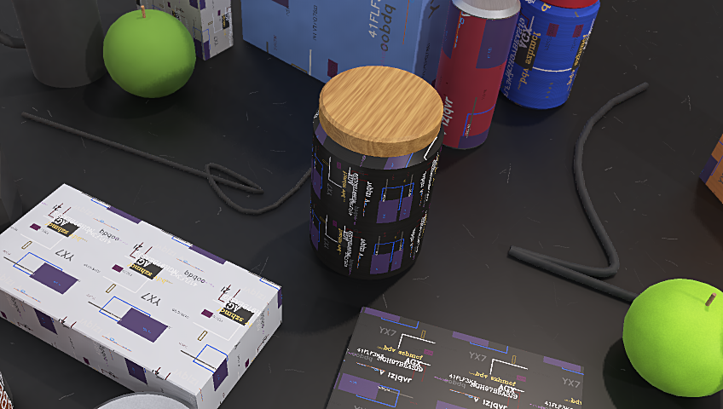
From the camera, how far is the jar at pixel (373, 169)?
423 millimetres
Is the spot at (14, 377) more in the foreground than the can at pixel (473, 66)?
yes
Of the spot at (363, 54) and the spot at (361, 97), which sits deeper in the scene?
the spot at (363, 54)
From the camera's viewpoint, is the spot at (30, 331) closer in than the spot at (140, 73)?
yes
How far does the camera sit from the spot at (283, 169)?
579 millimetres
